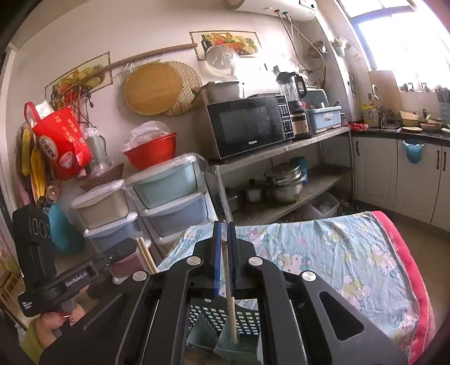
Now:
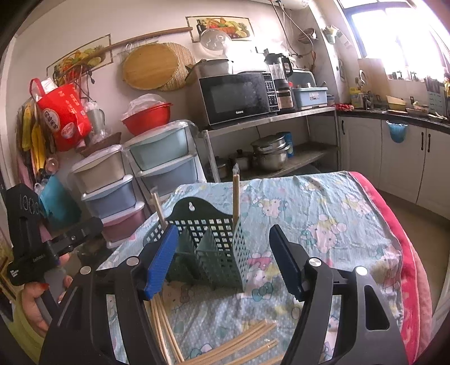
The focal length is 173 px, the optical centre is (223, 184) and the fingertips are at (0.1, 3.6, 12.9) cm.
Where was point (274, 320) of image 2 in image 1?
out of view
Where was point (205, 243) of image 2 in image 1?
[225, 334]
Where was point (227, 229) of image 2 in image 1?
[250, 322]
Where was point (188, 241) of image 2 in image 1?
[206, 326]
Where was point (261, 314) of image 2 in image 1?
out of view
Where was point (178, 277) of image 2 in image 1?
[194, 352]
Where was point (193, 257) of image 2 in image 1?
[211, 351]
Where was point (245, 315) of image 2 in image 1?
out of view
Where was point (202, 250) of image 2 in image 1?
[221, 350]
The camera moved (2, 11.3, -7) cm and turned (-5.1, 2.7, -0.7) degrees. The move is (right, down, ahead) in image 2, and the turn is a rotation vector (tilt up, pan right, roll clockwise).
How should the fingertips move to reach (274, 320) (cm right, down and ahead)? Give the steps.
Match in image 1: out of view, so can't triangulate
Estimated depth ~ 19.5 cm
Right of the camera ~ 7.9 cm
Down from the camera ~ 20.8 cm
Offset = (right, down, depth) - fingertips = (7.9, 20.8, 19.5) - (0.1, 3.6, 12.9) = (7.8, 17.2, 6.6) cm
Would the fingertips close on that exact spot? no
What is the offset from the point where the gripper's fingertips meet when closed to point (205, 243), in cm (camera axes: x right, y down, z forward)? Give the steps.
Match in image 1: (225, 334)
Lens distortion: too large to triangulate
Estimated depth ~ 28.1 cm
Right of the camera ~ -3.1 cm
Down from the camera ~ 10.0 cm
Offset = (right, down, depth) - fingertips = (-3.1, 10.0, 28.1) - (0.1, 3.6, 12.9) = (-3.2, 6.4, 15.2) cm
Would the fingertips close on that exact spot? no
